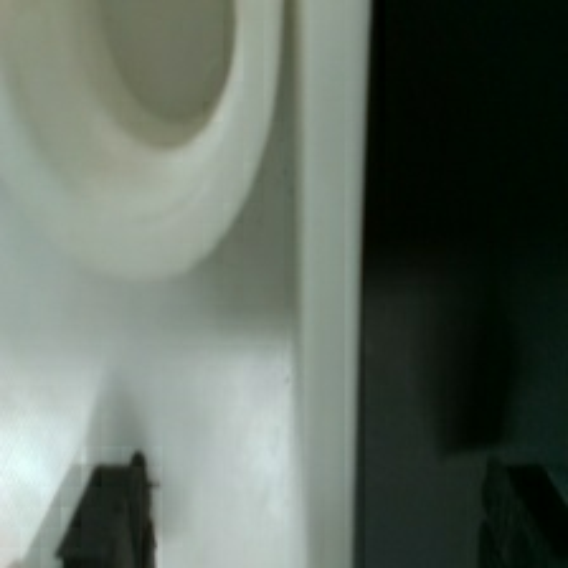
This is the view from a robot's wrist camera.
is the round socket at column 128, row 102 closer than 3.6 cm to the camera
Format: JSON

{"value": false}

is the spot at pixel column 34, row 133 closer than 12 cm to the camera
Format: JSON

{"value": true}

is the spot at pixel column 26, row 34 closer than 3 cm to the camera
Format: JSON

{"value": false}

is the spot at pixel column 173, row 34 closer than 10 cm to the camera
Format: JSON

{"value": true}

is the spot at pixel column 396, row 495 closer than 20 cm to the camera
Format: JSON

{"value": true}

is the spot at pixel column 259, row 346 closer than 20 cm to the camera
Format: JSON

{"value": true}

Please determine how far apart the spot at pixel column 26, row 34 and the spot at pixel column 259, row 346 are. Report lengths in centimeters. Format: JSON

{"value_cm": 5.2}

